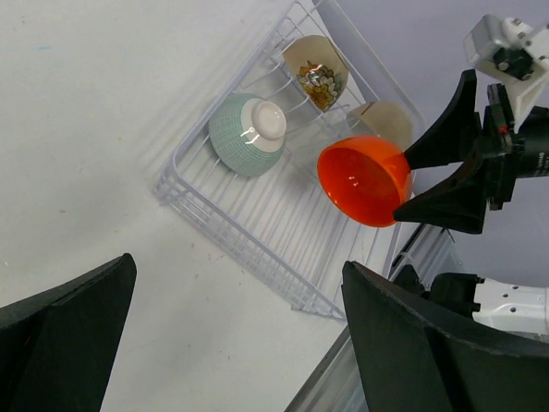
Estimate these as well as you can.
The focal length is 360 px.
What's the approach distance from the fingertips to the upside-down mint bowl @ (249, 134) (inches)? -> 11.0
